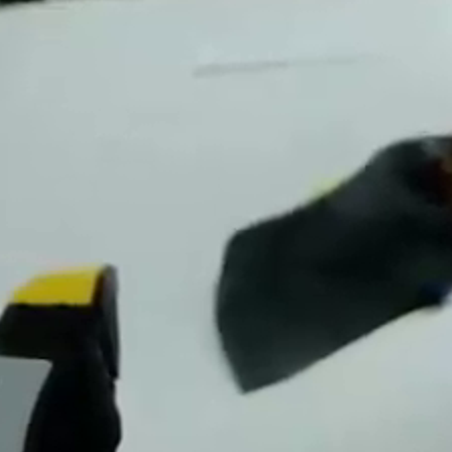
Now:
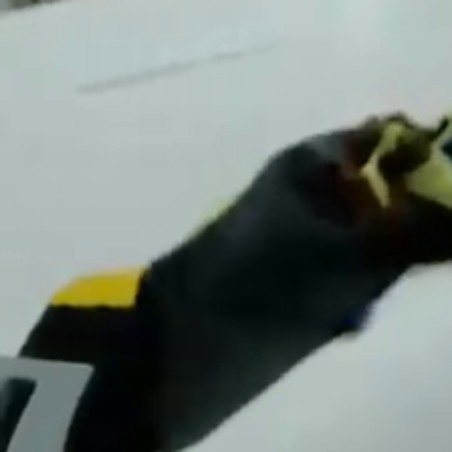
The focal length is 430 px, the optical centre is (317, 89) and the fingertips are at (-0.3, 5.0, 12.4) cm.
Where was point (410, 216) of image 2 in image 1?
out of view
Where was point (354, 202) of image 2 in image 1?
[451, 194]
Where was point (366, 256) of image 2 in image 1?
out of view
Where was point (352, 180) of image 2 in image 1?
out of view
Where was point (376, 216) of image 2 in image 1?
out of view
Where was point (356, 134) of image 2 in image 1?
out of view
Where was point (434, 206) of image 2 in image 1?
out of view
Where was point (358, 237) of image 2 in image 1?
out of view
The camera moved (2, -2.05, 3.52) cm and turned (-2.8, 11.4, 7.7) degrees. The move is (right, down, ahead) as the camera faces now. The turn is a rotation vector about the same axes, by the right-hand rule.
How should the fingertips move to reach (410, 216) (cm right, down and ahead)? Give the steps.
Match in image 1: out of view, so can't triangulate
Depth by eye ≈ 24.4 cm
Right of the camera ≈ 5.6 cm
Down from the camera ≈ 7.6 cm
From the fingertips = (right, down, depth) − fingertips = (5.6, 7.6, 24.4) − (-0.3, 5.0, 12.4) = (5.9, 2.6, 12.0) cm
Between the fingers? no
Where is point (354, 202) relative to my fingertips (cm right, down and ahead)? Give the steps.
Match in image 1: (451, 194)
Lens distortion: noticeable, but triangulation still works here
Without the rotation = (451, 194) rotated by (2.8, -11.4, -7.7) degrees = (372, 156)
Disparity in y = 156 − 202 = -46 px
Pixels from centre = 156 − 89 = 67 px
Depth = (focal length × move down − pixels from centre × move ahead) ÷ disparity = (430 × (-2.05) − 67 × 3.52) ÷ (-46) = (-881.5 − 235.84) ÷ (-46) = -1117.34 ÷ (-46) = 24.3 cm
Right of the camera ≈ 2.1 cm
Down from the camera ≈ 6.6 cm
From the fingertips = (right, down, depth) − fingertips = (2.1, 6.6, 24.3) − (-0.3, 5.0, 12.4) = (2.4, 1.6, 11.9) cm
Between the fingers? no
